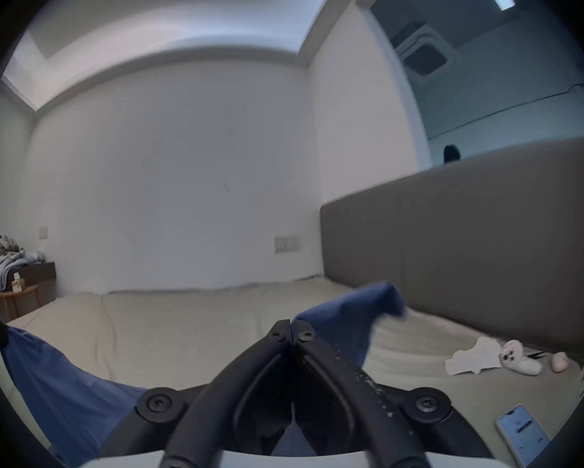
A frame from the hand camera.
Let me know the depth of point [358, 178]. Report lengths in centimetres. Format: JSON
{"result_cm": 96.3}

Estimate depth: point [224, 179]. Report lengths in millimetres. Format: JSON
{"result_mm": 1203}

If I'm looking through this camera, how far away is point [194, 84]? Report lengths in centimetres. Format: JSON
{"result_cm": 110.7}

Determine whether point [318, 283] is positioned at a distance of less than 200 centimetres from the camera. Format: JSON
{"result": true}

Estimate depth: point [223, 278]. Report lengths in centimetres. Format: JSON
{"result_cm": 119.3}

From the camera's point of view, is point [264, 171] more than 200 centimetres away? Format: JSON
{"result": false}

